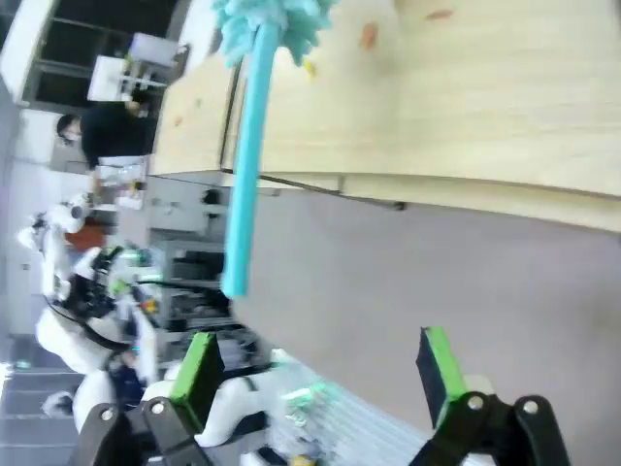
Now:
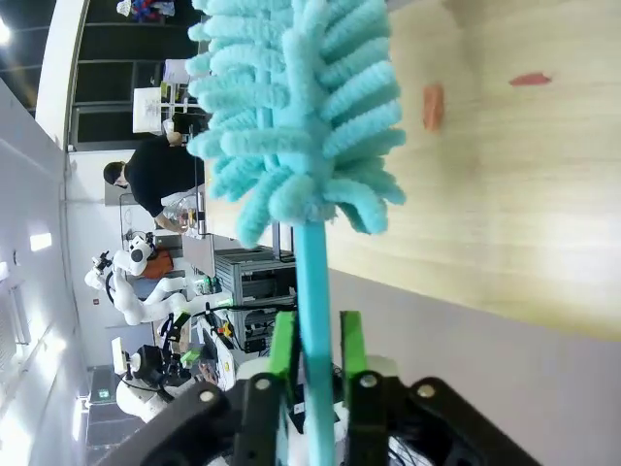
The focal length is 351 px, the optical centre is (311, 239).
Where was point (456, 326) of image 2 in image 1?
[375, 288]
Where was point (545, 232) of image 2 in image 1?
[438, 108]
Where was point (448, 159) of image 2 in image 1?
[373, 70]
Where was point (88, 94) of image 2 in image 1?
[54, 53]
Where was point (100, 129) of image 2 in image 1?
[58, 91]
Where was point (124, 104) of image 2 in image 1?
[86, 70]
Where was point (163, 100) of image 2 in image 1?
[126, 73]
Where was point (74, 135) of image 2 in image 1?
[31, 92]
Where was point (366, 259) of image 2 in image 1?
[299, 155]
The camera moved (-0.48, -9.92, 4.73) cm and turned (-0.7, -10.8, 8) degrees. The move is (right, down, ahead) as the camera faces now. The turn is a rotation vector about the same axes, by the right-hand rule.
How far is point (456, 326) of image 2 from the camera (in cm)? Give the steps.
Same point in image 1: (375, 288)
Lens distortion: too large to triangulate
Depth: about 58.9 cm
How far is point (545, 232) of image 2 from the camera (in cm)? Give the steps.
Same point in image 1: (438, 108)
Lens distortion: too large to triangulate
Depth: about 14.3 cm
